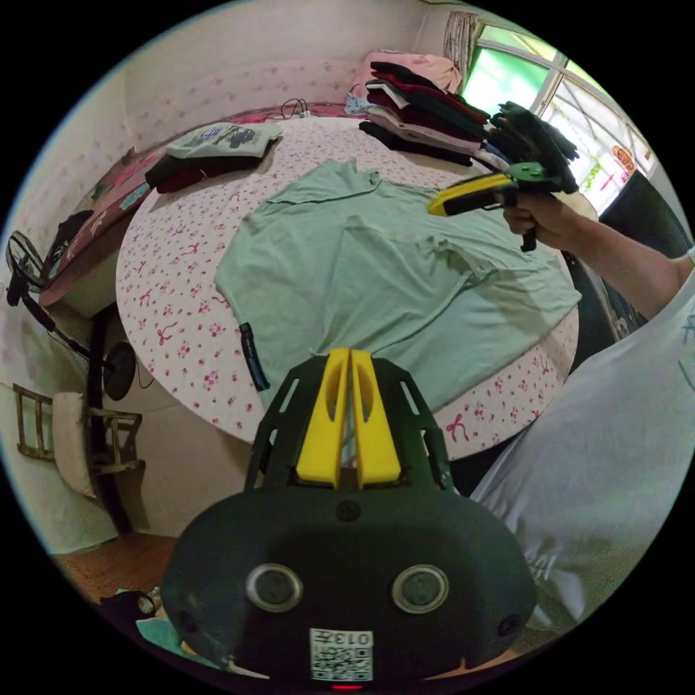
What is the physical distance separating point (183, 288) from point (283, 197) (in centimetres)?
24.2

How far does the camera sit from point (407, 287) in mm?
265

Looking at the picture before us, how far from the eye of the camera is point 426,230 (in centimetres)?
31.8

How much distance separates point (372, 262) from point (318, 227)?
4.27 inches

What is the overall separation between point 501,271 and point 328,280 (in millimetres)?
323

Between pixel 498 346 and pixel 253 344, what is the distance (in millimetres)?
328

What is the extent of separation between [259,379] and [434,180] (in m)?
0.640

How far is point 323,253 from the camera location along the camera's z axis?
26.6 centimetres

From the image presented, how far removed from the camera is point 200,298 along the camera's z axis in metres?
0.228

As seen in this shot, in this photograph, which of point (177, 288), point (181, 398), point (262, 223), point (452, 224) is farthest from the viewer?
point (452, 224)

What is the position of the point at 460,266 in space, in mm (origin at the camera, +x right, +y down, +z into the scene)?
(180, -144, 289)

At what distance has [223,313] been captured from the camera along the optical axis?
0.226 m

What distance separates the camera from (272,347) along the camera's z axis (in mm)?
219

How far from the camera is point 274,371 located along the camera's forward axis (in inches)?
8.33

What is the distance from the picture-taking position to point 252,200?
30.2 cm

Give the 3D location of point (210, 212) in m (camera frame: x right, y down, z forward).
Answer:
(-0.276, -0.276, 0.284)

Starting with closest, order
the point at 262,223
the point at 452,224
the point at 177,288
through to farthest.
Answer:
the point at 177,288 < the point at 262,223 < the point at 452,224

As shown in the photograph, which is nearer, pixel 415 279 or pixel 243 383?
pixel 243 383

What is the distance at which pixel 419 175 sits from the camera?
41.3 centimetres

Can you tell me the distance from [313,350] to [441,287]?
0.200 meters

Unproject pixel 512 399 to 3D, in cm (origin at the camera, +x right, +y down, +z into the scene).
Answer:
(23.6, 6.8, 23.9)

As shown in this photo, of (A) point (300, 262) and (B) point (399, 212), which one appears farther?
(B) point (399, 212)

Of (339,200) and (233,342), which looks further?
(339,200)
